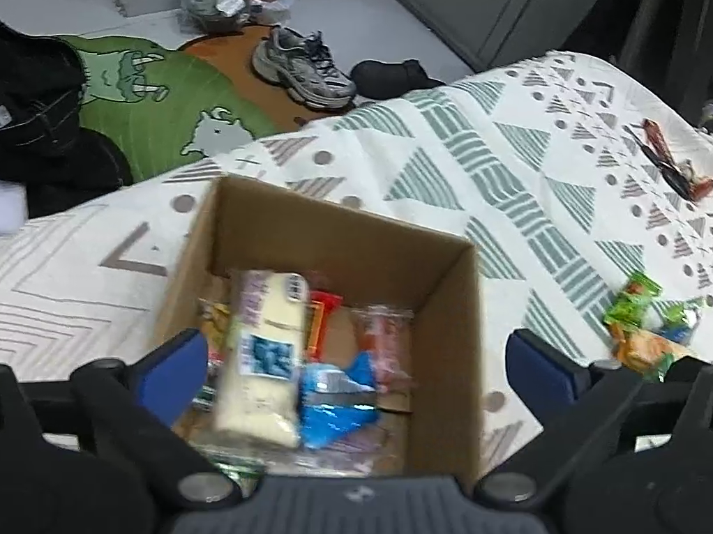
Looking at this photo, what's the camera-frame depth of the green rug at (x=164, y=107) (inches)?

40.8 in

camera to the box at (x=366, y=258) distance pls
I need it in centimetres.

31.0 cm

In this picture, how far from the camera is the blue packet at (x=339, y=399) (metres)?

0.264 m

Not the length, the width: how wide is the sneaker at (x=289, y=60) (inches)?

5.6 in

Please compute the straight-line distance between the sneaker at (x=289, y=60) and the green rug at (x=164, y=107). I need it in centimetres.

29.7 cm

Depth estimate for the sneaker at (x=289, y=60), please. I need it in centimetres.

113.3 cm

